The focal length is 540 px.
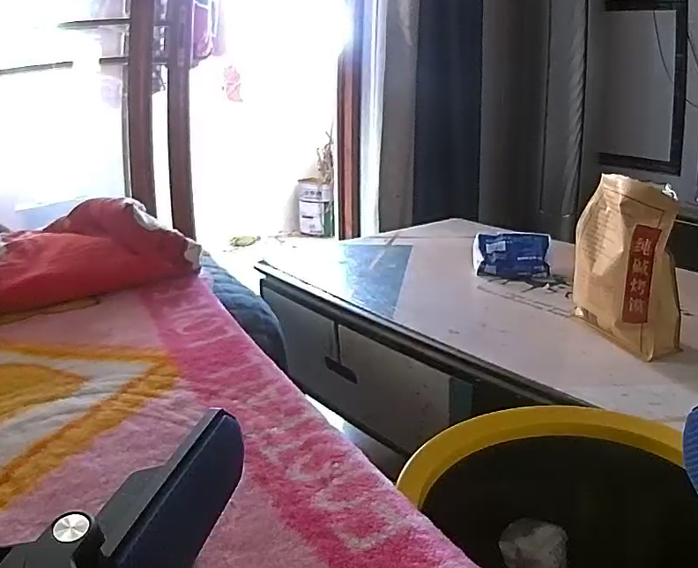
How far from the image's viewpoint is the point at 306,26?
8.528ft

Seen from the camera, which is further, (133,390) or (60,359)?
(60,359)

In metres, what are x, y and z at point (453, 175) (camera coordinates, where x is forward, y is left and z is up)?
(2.142, -0.416, 0.438)

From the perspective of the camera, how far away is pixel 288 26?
2.54m

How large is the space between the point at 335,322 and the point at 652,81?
1935 millimetres

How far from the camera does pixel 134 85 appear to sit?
5.319ft

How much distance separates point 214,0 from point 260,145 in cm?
84.0

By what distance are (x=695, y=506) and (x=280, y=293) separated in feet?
3.12

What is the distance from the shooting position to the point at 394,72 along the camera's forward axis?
1.87 meters

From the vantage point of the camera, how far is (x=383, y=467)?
1094mm

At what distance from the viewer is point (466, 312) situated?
91.8 centimetres

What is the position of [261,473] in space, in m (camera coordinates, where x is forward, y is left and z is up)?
(0.315, 0.056, -0.113)

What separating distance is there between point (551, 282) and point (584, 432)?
0.66 metres

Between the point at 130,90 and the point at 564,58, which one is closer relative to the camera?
the point at 130,90

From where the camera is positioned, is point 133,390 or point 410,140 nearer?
point 133,390

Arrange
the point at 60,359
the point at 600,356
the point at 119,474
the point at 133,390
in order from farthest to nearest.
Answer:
the point at 600,356, the point at 60,359, the point at 133,390, the point at 119,474

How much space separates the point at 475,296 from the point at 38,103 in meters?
1.49

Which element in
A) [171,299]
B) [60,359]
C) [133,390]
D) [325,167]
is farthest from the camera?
[325,167]

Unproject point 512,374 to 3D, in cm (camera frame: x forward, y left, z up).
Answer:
(70.4, -21.8, -12.3)

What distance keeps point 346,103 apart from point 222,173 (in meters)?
0.91

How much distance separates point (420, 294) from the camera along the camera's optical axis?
101.7cm

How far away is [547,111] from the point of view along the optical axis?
6.953ft

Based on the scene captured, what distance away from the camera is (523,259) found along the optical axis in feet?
3.55
